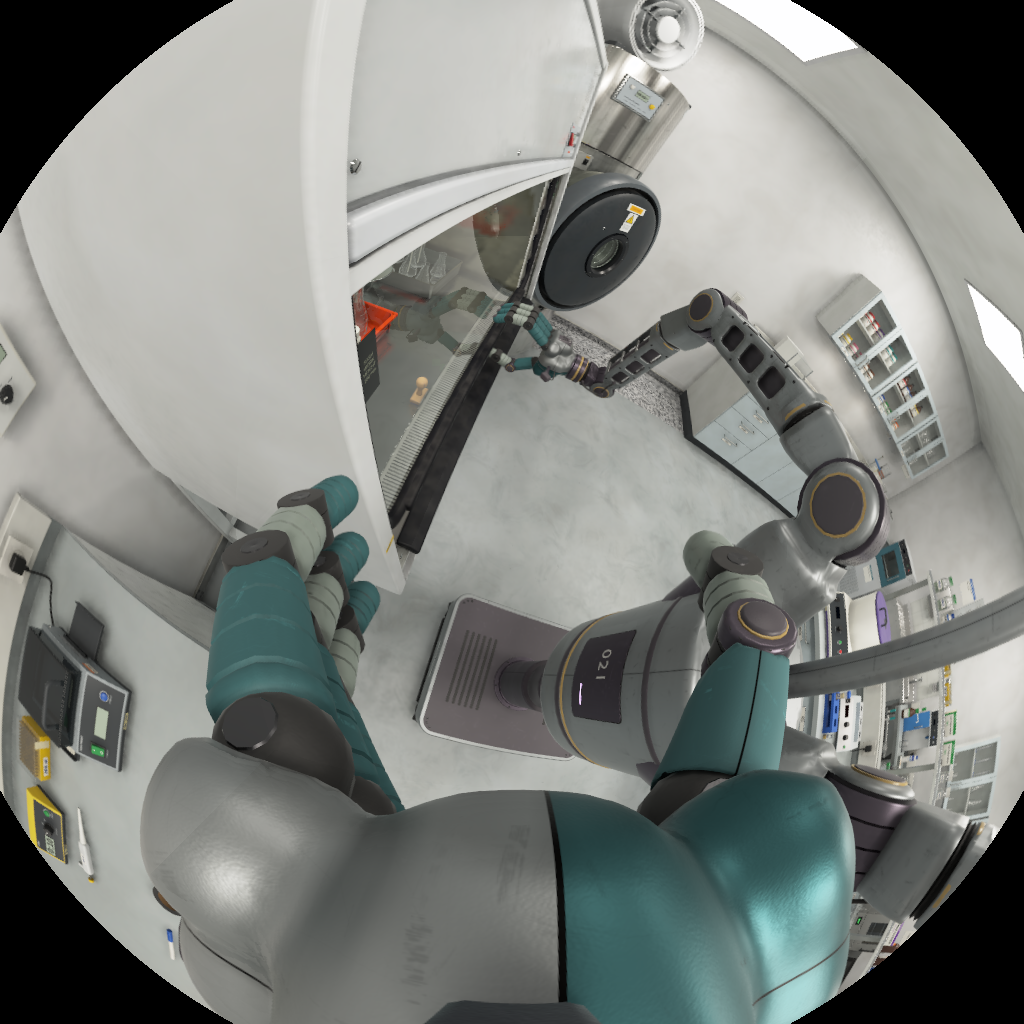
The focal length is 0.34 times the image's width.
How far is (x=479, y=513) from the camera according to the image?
1709mm

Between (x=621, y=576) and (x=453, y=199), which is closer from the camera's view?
(x=453, y=199)

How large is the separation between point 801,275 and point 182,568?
402.7cm

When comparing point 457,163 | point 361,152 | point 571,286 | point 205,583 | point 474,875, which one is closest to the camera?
point 474,875

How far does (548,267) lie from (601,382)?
812 millimetres

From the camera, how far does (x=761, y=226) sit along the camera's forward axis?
142.9 centimetres

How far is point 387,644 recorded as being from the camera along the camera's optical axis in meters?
1.310

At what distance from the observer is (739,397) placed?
2125 mm

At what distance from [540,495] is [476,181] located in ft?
5.440

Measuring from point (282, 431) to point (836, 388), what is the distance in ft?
13.016

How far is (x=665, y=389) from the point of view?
2.918 m

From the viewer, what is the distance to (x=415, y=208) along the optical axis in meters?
0.197

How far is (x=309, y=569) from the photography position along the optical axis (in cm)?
12.6

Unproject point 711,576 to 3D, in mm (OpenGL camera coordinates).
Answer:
(103, -33, -159)

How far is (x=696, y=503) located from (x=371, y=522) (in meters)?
2.529

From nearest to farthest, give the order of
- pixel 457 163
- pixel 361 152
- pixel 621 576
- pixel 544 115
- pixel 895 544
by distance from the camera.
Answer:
1. pixel 361 152
2. pixel 457 163
3. pixel 544 115
4. pixel 621 576
5. pixel 895 544

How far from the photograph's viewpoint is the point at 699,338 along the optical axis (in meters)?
0.635

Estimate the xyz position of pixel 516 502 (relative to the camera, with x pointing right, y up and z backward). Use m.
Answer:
(0.023, 0.049, -1.813)

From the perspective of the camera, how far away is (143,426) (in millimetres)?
386

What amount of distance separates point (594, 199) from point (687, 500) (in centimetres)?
204.9

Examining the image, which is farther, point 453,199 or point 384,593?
point 384,593

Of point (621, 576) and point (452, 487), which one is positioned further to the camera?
point (621, 576)

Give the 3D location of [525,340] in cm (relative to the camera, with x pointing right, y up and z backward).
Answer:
(9.0, 114.8, -215.9)
